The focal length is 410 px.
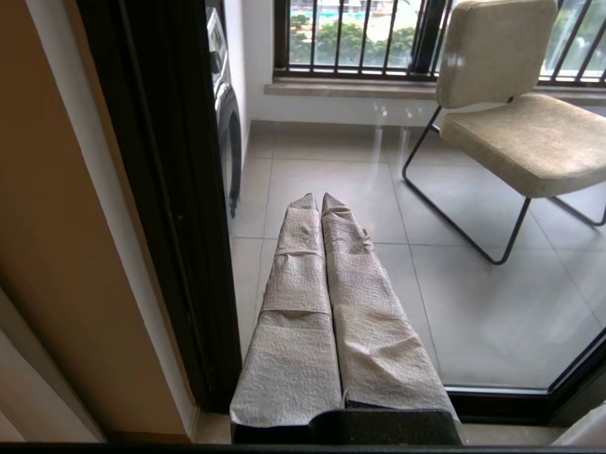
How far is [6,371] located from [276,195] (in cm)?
132.6

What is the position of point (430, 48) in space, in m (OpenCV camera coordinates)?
(0.607, -0.850, 2.031)

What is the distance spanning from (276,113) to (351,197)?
0.633 metres

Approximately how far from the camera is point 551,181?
1396 mm

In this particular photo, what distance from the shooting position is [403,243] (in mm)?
1678

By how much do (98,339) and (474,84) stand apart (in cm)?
161.9

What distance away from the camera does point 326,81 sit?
80.68 inches

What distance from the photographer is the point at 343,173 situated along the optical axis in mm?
1954

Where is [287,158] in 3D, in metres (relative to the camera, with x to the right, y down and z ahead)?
(-0.076, -0.320, 2.000)

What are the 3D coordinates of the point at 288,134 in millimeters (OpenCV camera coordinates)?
(-75, -465, 2135)

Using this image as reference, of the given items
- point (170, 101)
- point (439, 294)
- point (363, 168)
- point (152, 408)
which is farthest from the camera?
point (363, 168)

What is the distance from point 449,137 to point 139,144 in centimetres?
141.2

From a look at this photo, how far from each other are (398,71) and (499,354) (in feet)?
4.557

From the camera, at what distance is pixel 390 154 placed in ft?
6.790

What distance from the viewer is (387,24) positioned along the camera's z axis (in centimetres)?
194.2

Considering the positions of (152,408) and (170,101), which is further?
(152,408)

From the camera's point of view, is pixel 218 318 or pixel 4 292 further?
pixel 218 318

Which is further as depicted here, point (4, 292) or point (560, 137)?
point (560, 137)

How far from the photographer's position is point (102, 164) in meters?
0.512

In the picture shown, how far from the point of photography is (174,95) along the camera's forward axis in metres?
0.560

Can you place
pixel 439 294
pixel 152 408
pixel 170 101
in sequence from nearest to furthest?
pixel 170 101, pixel 152 408, pixel 439 294

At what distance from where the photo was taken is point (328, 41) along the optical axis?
1.994 metres

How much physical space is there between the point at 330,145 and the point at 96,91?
1.673 m
